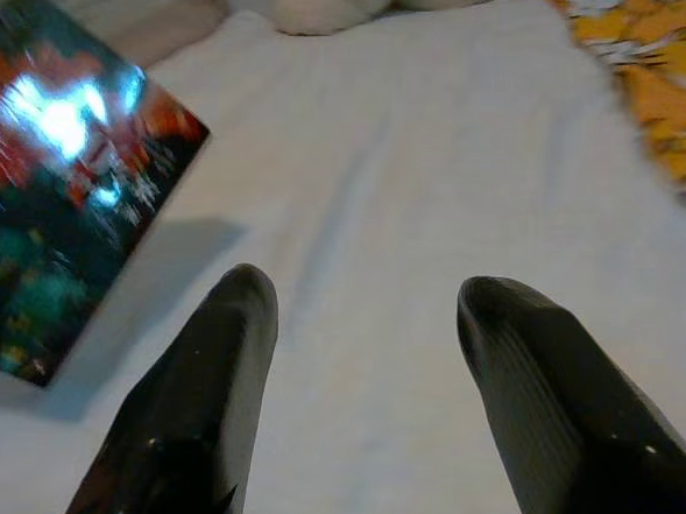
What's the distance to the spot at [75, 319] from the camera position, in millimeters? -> 277 millimeters.
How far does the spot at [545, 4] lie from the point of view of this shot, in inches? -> 33 inches.
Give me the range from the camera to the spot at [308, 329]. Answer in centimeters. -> 30 centimeters.
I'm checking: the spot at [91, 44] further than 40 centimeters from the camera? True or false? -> False.
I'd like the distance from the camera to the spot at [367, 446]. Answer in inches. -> 9 inches.
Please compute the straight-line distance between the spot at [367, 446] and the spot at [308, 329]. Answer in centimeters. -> 9 centimeters.
